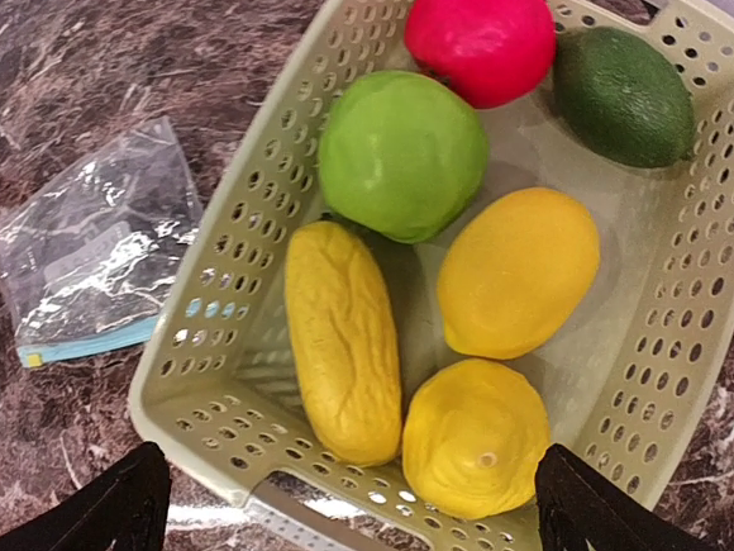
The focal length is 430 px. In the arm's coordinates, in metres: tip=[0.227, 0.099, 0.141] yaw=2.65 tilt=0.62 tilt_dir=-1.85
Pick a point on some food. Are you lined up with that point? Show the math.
Food: at (620, 95)
Where the gripper would land if lowered straight down: (386, 404)
Error right in the picture ≈ 0.116 m
Error up in the picture ≈ 0.137 m
Picture right, in the arm's axes = (cos(yaw), sin(yaw)) = (cos(2.65), sin(2.65)) = (-0.882, 0.472)
Picture up, in the arm's axes = (-sin(yaw), cos(yaw)) = (-0.472, -0.882)
Move = error right × picture right + error up × picture up = 0.116 × (-0.882, 0.472) + 0.137 × (-0.472, -0.882) = (-0.167, -0.066) m
Target = tip + move = (0.227, 0.099) + (-0.167, -0.066) = (0.060, 0.033) m
Length of the move = √((-0.167)² + (-0.066)²) = 0.180 m
Lined up (within 0.02 m)? 0.180 ≥ 0.02, so no
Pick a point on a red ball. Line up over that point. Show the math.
Red ball: at (480, 29)
Where the gripper would land if lowered straight down: (386, 404)
Error right in the picture ≈ 0.048 m
Error up in the picture ≈ 0.161 m
Picture right, in the arm's axes = (cos(yaw), sin(yaw)) = (cos(2.65), sin(2.65)) = (-0.882, 0.472)
Picture up, in the arm's axes = (-sin(yaw), cos(yaw)) = (-0.472, -0.882)
Move = error right × picture right + error up × picture up = 0.048 × (-0.882, 0.472) + 0.161 × (-0.472, -0.882) = (-0.118, -0.119) m
Target = tip + move = (0.227, 0.099) + (-0.118, -0.119) = (0.109, -0.020) m
Length of the move = √((-0.118)² + (-0.119)²) = 0.168 m
Lined up before moving (within 0.02 m)? 0.168 ≥ 0.02, so no
